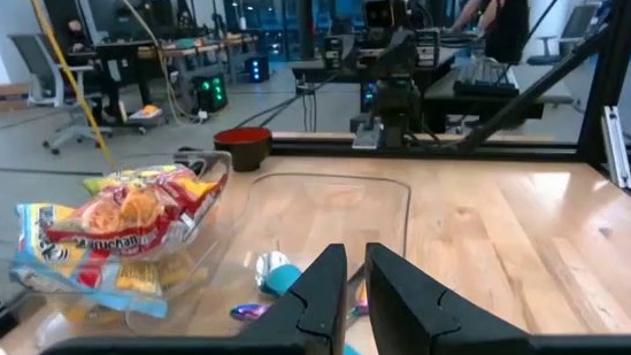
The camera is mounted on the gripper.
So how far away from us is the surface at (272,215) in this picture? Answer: 0.559 meters
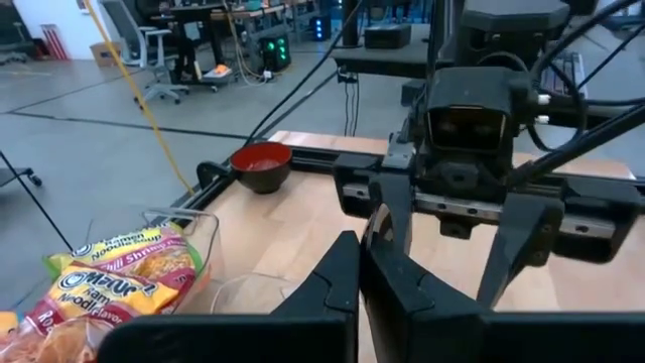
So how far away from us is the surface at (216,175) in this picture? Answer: 0.639 meters
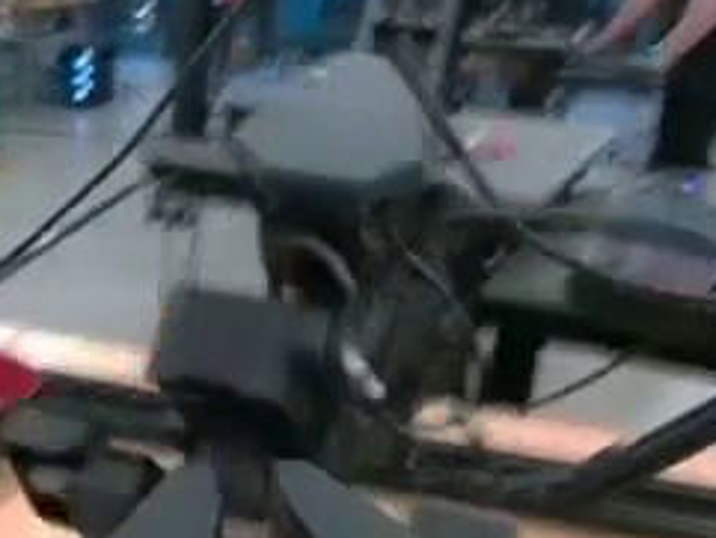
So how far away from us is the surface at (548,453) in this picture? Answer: 0.768 meters
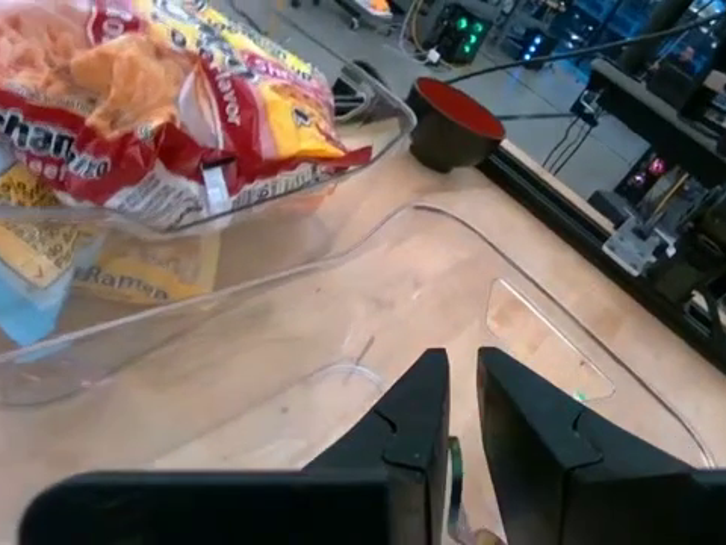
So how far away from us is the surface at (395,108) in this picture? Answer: 0.545 meters
